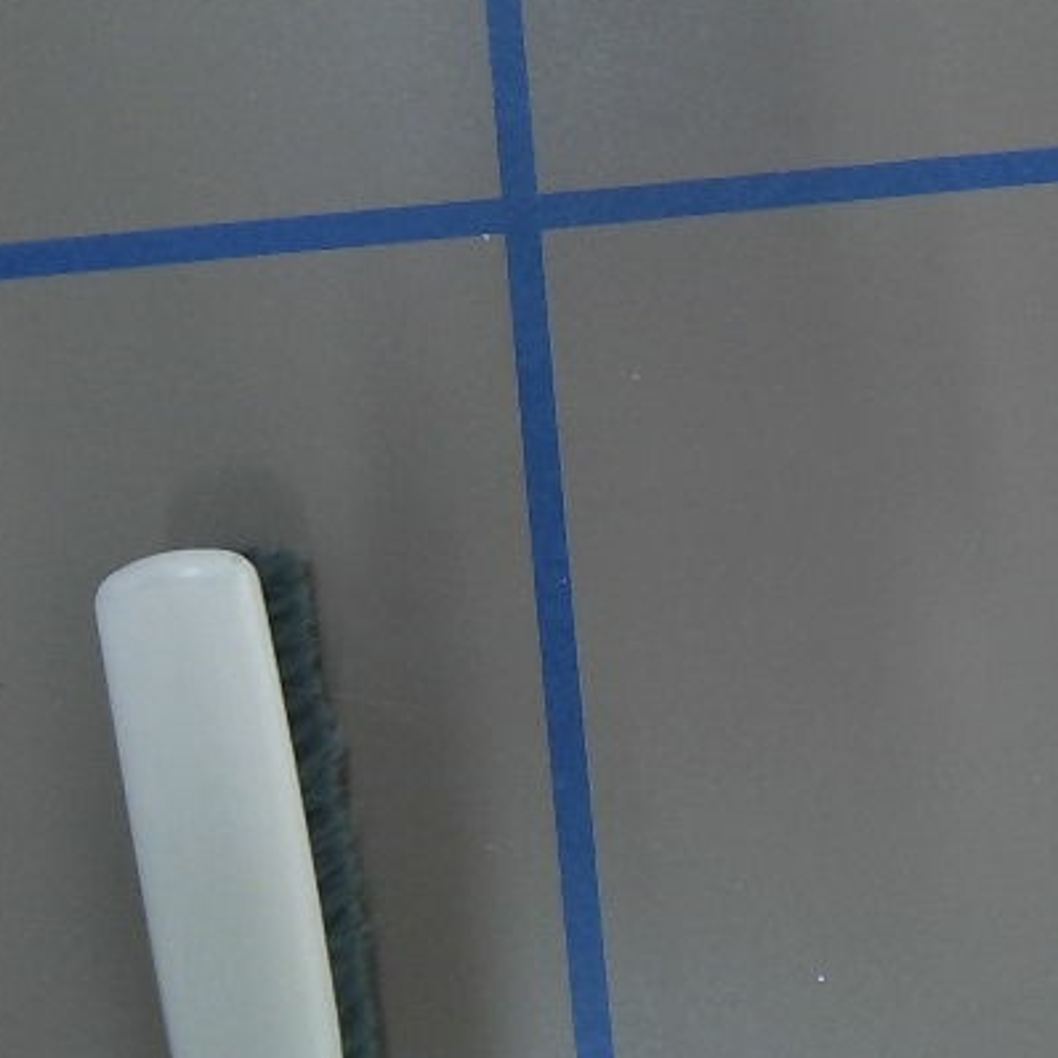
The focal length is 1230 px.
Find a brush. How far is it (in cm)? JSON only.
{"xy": [232, 758], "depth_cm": 29.5}
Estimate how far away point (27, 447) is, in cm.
33.6
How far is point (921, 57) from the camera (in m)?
0.345
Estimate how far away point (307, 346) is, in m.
0.339
